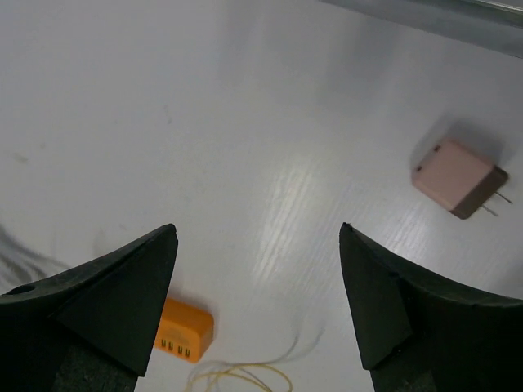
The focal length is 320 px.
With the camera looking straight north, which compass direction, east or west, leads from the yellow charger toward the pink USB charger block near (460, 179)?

East.

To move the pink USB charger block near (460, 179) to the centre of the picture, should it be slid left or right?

Left.

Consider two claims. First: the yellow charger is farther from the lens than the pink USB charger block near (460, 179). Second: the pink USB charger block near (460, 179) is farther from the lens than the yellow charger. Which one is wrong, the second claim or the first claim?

The second claim.

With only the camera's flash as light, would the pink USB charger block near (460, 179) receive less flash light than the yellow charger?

No.

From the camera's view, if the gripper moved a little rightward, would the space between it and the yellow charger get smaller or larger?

Larger.

